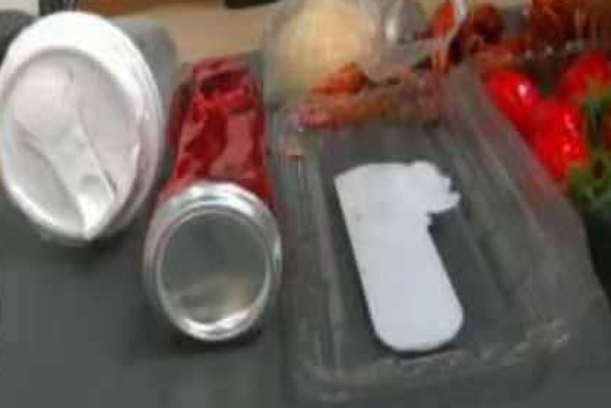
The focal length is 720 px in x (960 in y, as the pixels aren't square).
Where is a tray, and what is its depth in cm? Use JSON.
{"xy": [404, 263], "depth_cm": 31.3}
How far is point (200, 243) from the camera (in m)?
0.280
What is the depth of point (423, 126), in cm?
40.5
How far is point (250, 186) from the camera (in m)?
0.284
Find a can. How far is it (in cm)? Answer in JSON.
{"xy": [211, 228], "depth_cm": 27.7}
